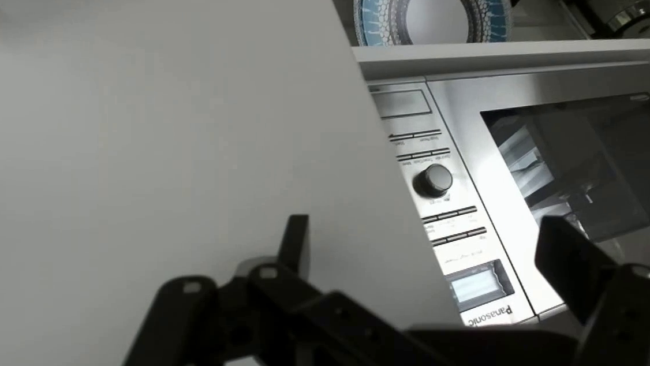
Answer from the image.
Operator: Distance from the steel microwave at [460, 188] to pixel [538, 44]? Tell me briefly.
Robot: Roughly 24.9 centimetres in a straight line.
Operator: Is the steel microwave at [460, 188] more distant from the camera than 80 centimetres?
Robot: Nope
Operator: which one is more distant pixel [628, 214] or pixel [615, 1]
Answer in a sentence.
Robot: Pixel [615, 1] is further away.
